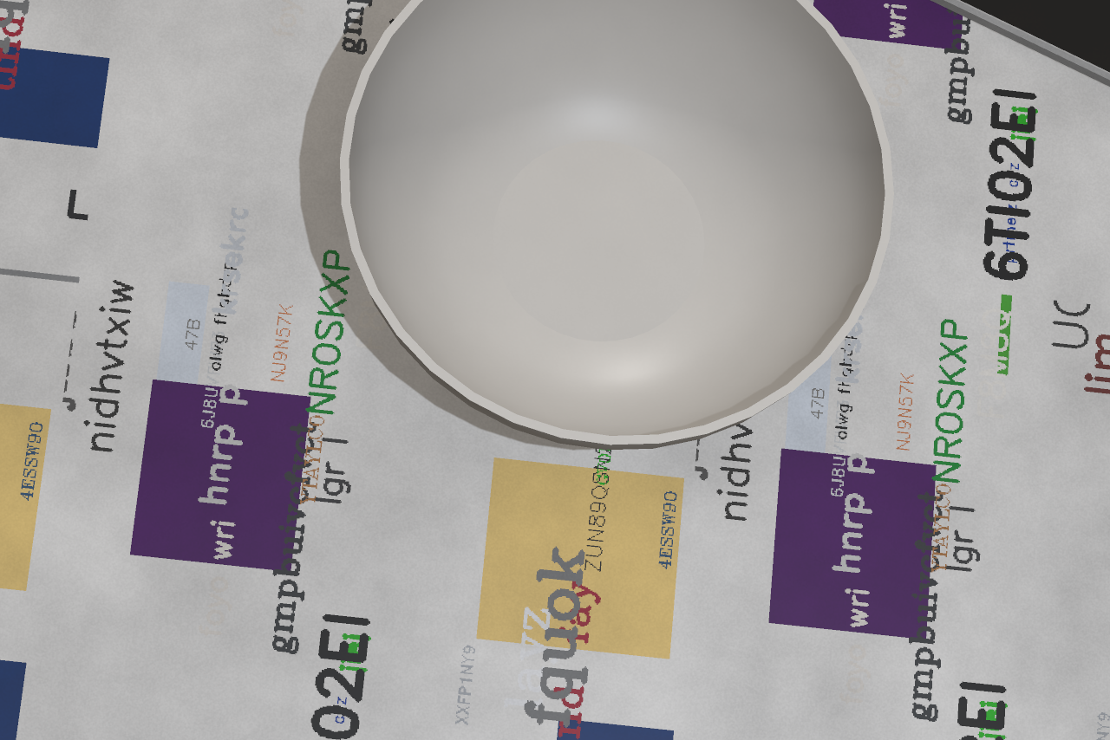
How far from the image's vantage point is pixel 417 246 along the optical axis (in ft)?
3.797

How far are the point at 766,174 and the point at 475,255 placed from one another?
0.105m

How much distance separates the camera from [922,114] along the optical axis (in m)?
1.207

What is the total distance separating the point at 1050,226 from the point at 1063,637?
0.487 ft

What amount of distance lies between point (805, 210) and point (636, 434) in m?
0.106

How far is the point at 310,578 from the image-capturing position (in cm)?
114.0

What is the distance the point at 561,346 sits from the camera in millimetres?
1165

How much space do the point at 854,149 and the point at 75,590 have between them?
0.302 meters

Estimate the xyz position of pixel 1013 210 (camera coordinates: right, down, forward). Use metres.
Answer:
(0.163, -0.057, 1.199)

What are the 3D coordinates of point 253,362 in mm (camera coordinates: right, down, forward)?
(-103, -3, 1159)

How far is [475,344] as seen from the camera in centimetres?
115.2

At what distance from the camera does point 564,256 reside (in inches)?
46.29

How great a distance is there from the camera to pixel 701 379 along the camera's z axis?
115.4 centimetres

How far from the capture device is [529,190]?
1.181 metres
